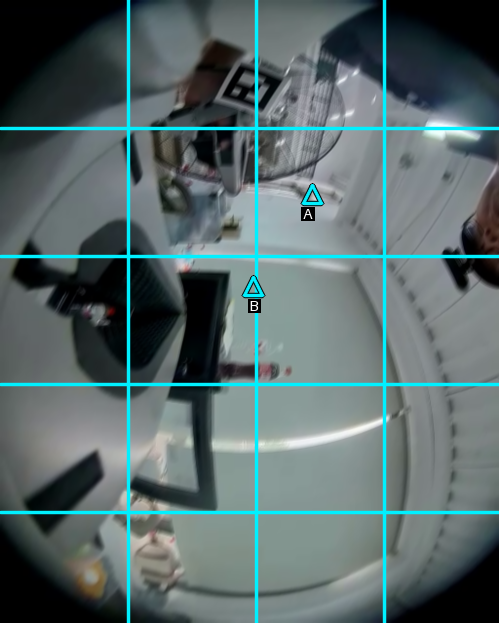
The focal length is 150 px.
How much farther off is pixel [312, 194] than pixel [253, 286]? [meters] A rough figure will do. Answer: ~3.1 m.
